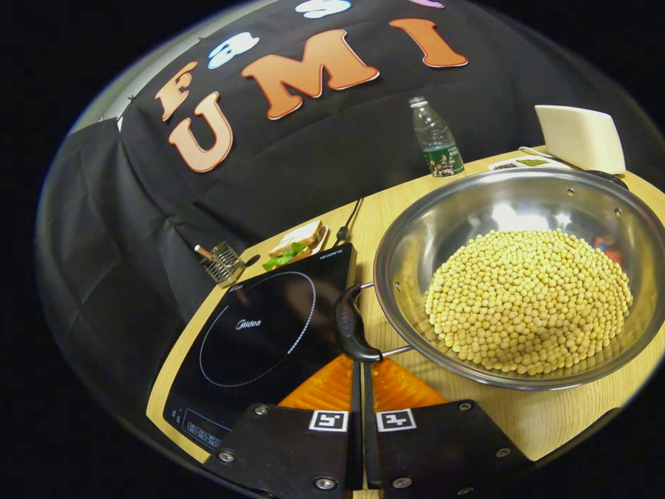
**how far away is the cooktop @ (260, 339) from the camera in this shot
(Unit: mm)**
207

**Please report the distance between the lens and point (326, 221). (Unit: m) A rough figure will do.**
0.56

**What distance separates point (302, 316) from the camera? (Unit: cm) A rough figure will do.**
21

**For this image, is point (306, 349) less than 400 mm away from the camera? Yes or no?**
yes

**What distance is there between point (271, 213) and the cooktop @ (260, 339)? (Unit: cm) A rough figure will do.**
59

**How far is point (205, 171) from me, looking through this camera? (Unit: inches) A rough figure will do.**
26

